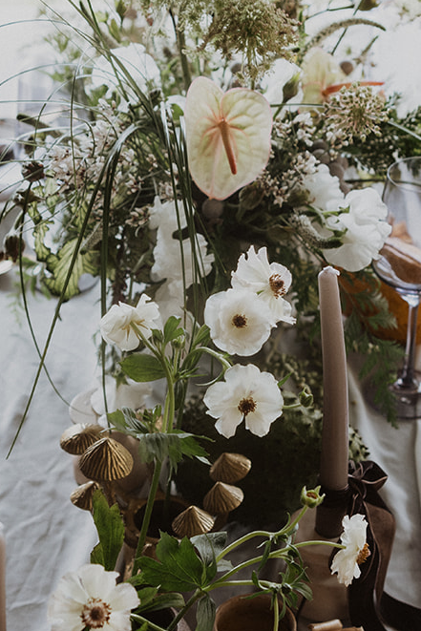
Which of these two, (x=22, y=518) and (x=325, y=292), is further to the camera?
(x=22, y=518)

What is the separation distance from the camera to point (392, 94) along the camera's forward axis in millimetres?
1281

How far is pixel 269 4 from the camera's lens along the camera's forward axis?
0.91m

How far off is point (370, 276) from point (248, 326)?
404 millimetres

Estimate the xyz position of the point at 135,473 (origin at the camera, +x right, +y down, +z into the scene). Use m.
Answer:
(-0.07, 0.14, 0.92)

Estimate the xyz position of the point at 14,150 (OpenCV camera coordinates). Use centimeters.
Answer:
(-27, -22, 154)

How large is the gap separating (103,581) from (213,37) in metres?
0.50

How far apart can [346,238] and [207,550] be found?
0.39 meters

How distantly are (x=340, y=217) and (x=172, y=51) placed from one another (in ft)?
1.02

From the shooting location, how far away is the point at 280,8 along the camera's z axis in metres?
1.07

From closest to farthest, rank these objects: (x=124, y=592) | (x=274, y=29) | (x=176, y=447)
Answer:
(x=124, y=592)
(x=176, y=447)
(x=274, y=29)

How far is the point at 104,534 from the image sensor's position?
67cm

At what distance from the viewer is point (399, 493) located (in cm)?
106

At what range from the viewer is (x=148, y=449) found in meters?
0.75

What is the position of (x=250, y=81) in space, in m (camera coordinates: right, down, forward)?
(0.03, -0.20, 0.96)

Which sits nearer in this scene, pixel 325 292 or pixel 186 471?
pixel 325 292

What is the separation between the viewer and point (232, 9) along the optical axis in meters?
0.90

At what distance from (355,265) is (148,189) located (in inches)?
8.2

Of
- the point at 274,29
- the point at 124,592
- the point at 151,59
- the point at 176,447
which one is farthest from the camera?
the point at 151,59

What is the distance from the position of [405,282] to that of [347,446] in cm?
37

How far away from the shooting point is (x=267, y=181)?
98 cm

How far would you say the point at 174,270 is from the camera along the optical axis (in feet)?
3.16
